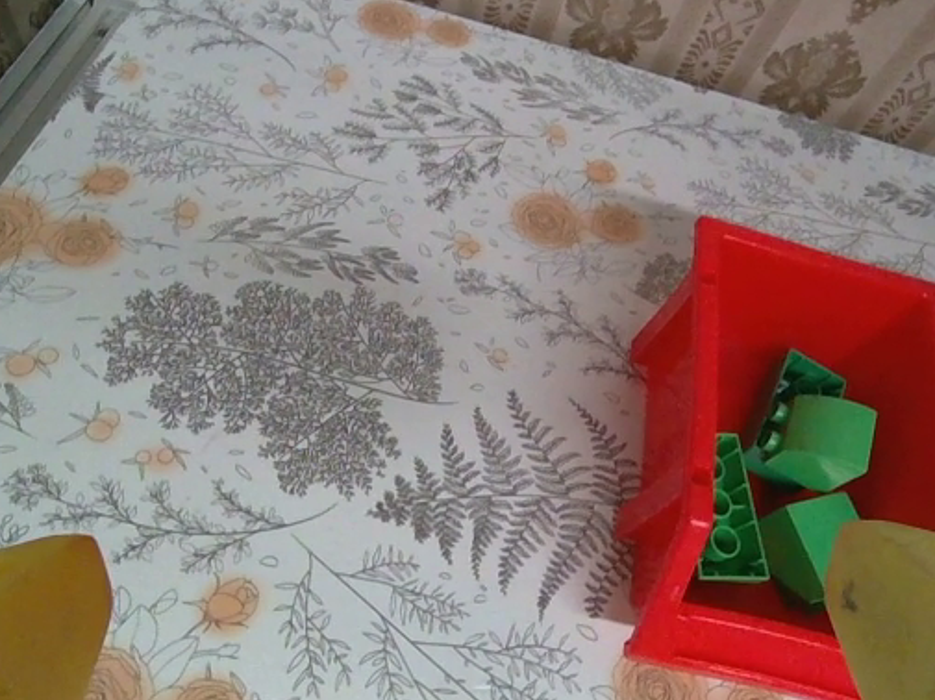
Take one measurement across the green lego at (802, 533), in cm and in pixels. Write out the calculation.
Real span ≈ 4.1 cm
Opposite edges: (782, 584), (818, 497)
Span in pixels = √((818 - 782)² + (584 - 497)²) = 94 px
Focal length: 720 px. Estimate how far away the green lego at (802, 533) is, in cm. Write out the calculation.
Depth = focal length × real span / span in pixels = 720 × 4.1 / 94 = 31.4 cm
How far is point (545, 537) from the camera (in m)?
0.315
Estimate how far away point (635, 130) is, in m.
0.464
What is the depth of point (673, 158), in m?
0.456
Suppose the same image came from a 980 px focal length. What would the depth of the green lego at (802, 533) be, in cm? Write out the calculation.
Depth = focal length × real span / span in pixels = 980 × 4.1 / 94 = 42.7 cm
